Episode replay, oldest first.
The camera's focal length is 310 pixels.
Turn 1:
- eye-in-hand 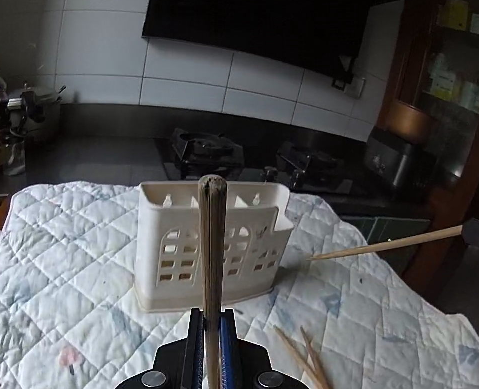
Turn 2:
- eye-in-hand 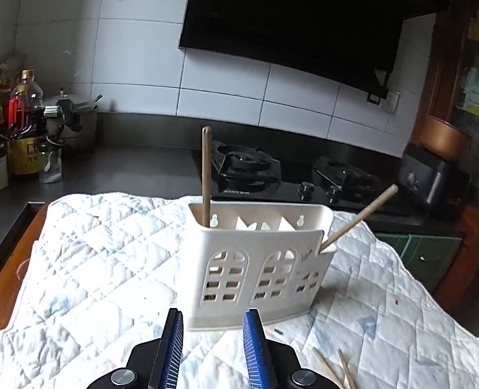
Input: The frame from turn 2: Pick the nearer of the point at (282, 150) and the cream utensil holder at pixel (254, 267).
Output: The cream utensil holder at pixel (254, 267) is the nearer one.
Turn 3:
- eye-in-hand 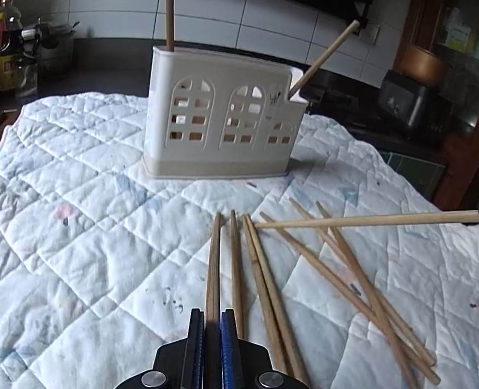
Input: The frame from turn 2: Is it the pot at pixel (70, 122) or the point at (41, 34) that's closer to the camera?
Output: Should be the pot at pixel (70, 122).
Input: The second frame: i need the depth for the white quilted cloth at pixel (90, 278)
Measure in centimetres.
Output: It's about 38.5 centimeters away.
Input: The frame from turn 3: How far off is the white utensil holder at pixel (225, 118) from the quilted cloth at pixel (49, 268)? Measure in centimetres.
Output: Just about 23.3 centimeters.
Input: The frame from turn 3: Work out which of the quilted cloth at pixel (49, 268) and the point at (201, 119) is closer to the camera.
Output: It looks like the quilted cloth at pixel (49, 268) is nearer.
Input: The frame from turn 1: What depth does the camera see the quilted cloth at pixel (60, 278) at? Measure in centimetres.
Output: Roughly 35.1 centimeters from the viewpoint.
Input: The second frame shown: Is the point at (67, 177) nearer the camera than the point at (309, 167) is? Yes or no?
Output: Yes.
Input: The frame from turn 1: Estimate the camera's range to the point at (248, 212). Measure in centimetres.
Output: Close to 33.1 centimeters.
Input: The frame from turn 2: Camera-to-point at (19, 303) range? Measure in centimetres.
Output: Maybe 30.6 centimeters.
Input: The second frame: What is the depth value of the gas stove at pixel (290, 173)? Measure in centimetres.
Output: The camera is 114.1 centimeters from the gas stove at pixel (290, 173).
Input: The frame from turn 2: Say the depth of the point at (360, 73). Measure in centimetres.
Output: I'd say 116.9 centimeters.
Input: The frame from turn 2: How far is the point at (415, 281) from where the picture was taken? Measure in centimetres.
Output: About 54.5 centimeters from the camera.
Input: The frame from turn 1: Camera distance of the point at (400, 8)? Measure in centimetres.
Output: It's 126.3 centimeters away.
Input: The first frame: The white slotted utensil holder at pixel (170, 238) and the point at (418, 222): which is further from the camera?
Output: That's the point at (418, 222).
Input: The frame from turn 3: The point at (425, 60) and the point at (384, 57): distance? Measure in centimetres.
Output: 40.5 centimeters
